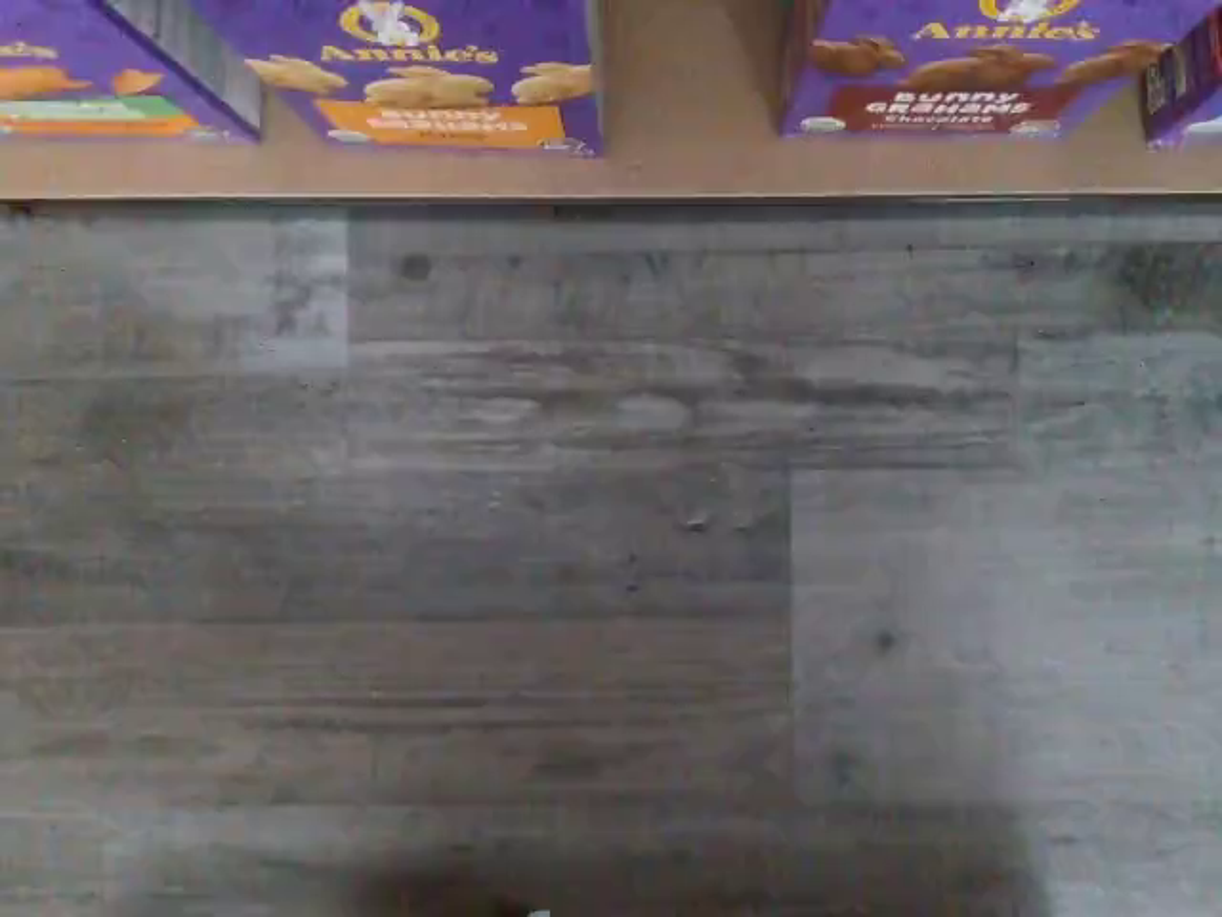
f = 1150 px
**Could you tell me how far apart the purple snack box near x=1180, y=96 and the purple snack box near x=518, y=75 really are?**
~30.6 cm

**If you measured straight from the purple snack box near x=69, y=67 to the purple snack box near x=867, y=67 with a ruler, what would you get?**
approx 32.0 cm

